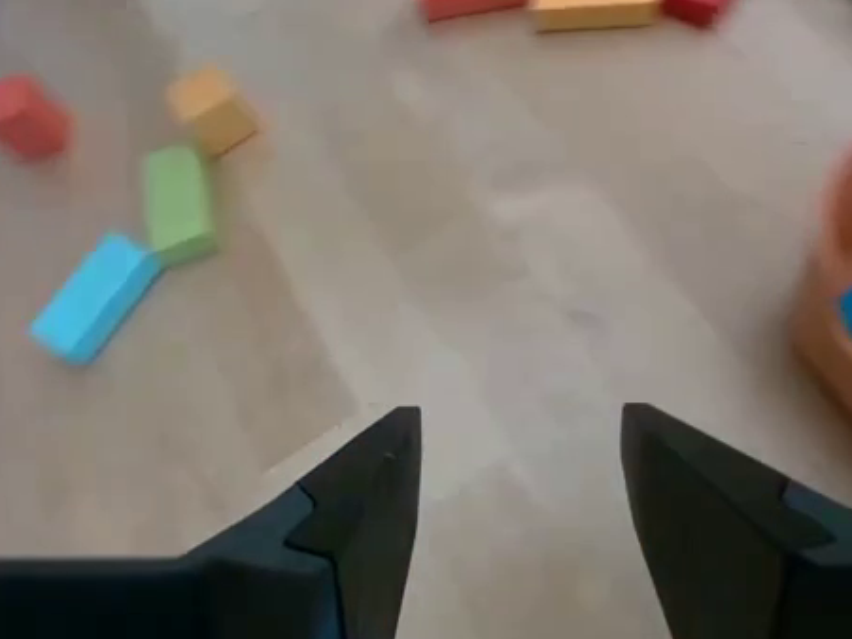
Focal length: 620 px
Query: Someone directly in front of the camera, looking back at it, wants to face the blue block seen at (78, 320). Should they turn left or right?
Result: right
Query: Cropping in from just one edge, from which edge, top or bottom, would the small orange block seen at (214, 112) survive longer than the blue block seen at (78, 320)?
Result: bottom
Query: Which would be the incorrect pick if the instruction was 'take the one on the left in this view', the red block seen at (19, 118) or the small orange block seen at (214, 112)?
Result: the small orange block
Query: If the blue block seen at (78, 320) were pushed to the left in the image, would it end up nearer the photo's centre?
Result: no
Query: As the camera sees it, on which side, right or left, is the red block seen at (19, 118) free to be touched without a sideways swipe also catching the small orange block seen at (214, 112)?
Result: left
